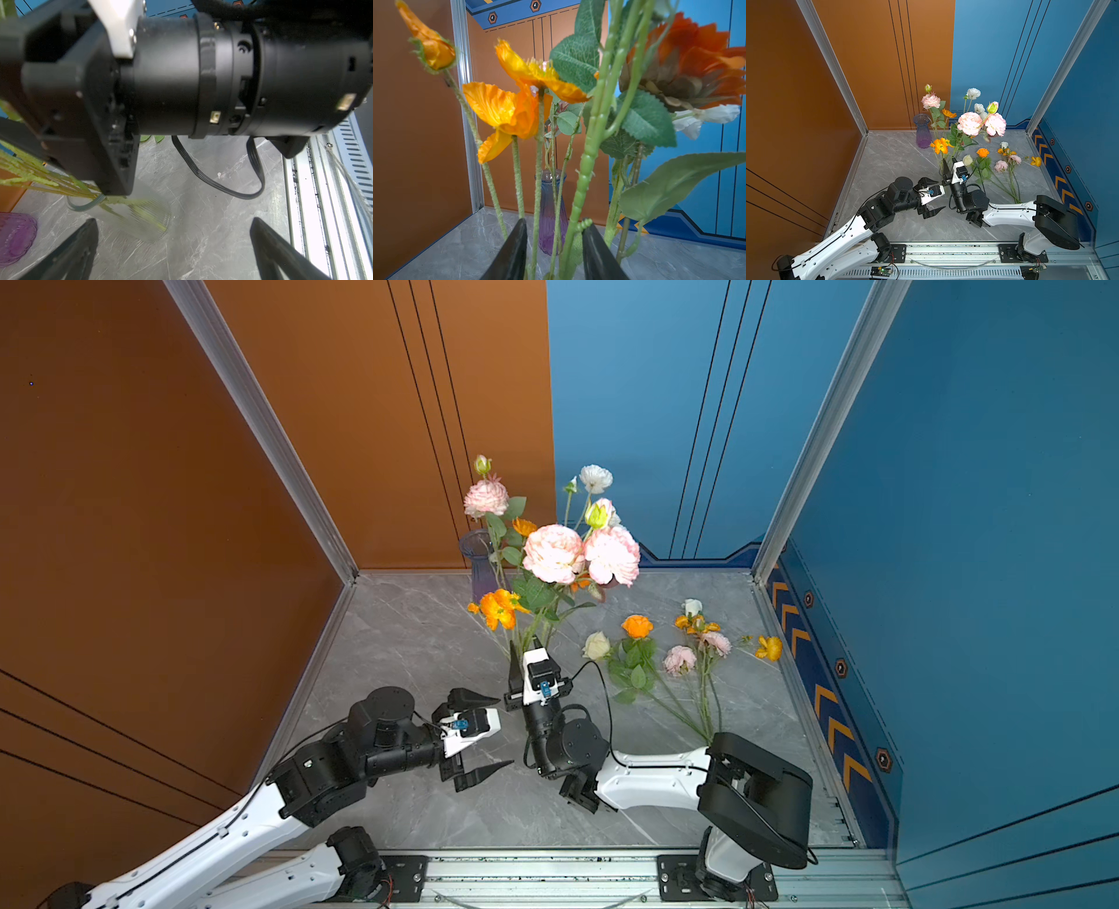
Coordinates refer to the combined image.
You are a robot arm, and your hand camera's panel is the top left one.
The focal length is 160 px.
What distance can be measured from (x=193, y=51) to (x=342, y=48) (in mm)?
64

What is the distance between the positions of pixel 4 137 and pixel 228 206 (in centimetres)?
32.6

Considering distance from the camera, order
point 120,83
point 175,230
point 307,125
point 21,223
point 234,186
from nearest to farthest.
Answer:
point 120,83, point 307,125, point 175,230, point 234,186, point 21,223

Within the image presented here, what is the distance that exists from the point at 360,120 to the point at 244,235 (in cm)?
33.2

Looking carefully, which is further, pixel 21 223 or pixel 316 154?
pixel 21 223

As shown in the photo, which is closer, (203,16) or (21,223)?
(203,16)

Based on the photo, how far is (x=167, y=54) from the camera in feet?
0.205

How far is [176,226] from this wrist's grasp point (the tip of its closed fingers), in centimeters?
25.1

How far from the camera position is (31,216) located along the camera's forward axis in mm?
389

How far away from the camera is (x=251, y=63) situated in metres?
0.069

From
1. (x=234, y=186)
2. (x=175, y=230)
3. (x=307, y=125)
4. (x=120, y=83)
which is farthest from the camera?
(x=234, y=186)

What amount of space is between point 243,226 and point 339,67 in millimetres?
287

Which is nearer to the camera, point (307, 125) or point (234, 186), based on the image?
point (307, 125)

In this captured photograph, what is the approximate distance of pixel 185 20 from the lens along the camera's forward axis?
0.072 metres

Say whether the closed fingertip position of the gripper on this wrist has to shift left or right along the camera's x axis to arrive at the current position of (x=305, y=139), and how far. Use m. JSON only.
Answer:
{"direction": "right", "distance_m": 0.083}

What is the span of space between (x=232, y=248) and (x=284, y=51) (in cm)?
30.1

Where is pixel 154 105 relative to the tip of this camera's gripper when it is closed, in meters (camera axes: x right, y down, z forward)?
(-0.006, -0.063, -0.027)

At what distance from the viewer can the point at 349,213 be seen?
0.279 meters

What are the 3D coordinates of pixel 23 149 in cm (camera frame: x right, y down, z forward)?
(-8.4, 0.4, 7.5)

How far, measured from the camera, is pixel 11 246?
35.6 cm

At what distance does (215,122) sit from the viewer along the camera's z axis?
0.077 meters

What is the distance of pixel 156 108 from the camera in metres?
0.069

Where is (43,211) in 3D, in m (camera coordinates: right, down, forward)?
(-0.396, 0.186, 0.406)

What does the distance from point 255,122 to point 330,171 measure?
339 mm

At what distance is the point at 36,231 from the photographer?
37.7 cm

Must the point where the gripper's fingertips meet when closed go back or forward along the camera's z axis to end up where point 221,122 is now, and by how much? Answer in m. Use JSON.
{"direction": "back", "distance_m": 0.018}

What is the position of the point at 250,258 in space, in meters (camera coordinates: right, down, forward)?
(0.103, 0.182, 0.270)
